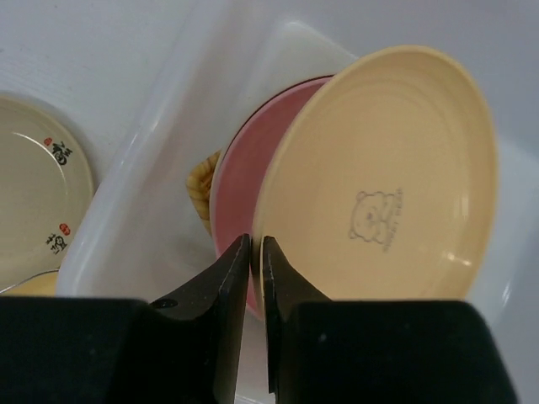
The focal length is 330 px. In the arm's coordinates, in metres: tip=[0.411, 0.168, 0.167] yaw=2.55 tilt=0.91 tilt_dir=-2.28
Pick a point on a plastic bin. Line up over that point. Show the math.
Plastic bin: pixel (141, 243)
Spot straight below the gripper: (255, 243)
Error right in the picture: about -0.083 m
Error up in the picture: about -0.014 m
Picture right, in the arm's axes = (cos(yaw), sin(yaw)) = (cos(2.55), sin(2.55)) = (-0.830, 0.558)
Picture up, in the arm's axes = (-sin(yaw), cos(yaw)) = (-0.558, -0.830)
Move = error right * picture right + error up * picture up = -0.083 * (-0.830, 0.558) + (-0.014) * (-0.558, -0.830) = (0.077, -0.035) m
Target = tip + move = (0.411, 0.168) + (0.077, -0.035) = (0.488, 0.133) m
Length of the move = sqrt(0.077^2 + (-0.035)^2) = 0.085 m
Lined up already (within 0.02 m)? 0.085 >= 0.02, so no
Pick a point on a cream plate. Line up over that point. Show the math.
Cream plate: pixel (376, 198)
Spot straight below the gripper: (255, 243)
Error right in the picture: about 0.075 m
Error up in the picture: about 0.023 m
Picture right, in the arm's axes = (cos(yaw), sin(yaw)) = (cos(2.55), sin(2.55)) = (-0.830, 0.558)
Picture up, in the arm's axes = (-sin(yaw), cos(yaw)) = (-0.558, -0.830)
Move = error right * picture right + error up * picture up = 0.075 * (-0.830, 0.558) + 0.023 * (-0.558, -0.830) = (-0.075, 0.023) m
Target = tip + move = (0.411, 0.168) + (-0.075, 0.023) = (0.336, 0.191) m
Length of the move = sqrt((-0.075)^2 + 0.023^2) = 0.078 m
Lined up already (within 0.02 m)? 0.078 >= 0.02, so no
